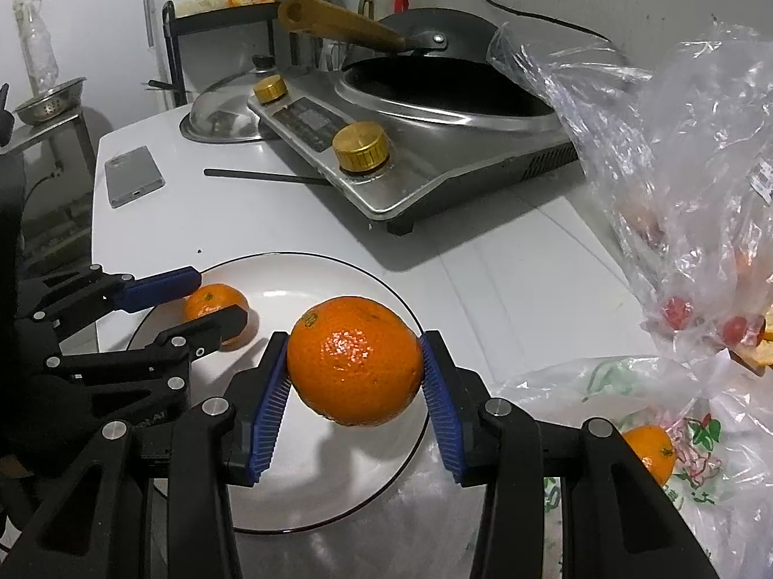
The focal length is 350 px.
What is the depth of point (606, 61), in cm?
30.9
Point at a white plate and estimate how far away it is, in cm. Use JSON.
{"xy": [302, 503], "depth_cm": 12.9}
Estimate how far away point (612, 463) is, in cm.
4.9
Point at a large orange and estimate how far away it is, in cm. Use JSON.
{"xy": [354, 358], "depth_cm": 9.9}
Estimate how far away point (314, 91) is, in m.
0.391
